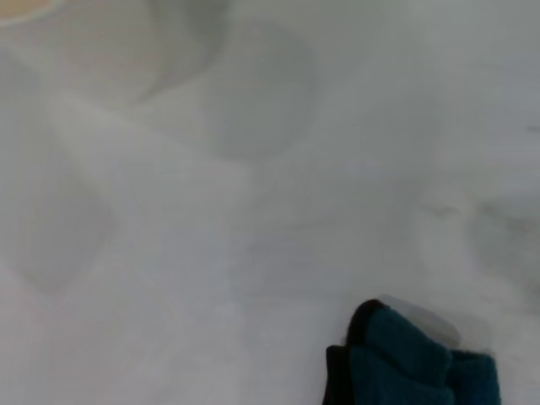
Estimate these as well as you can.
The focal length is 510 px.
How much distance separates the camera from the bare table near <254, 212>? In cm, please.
24.6 cm
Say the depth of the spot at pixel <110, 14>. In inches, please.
10.2 in
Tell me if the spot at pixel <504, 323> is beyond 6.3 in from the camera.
yes
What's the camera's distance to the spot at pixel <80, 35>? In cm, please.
26.1 cm
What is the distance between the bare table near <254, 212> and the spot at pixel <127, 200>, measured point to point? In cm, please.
6.5 cm
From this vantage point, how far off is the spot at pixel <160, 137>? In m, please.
0.255 m
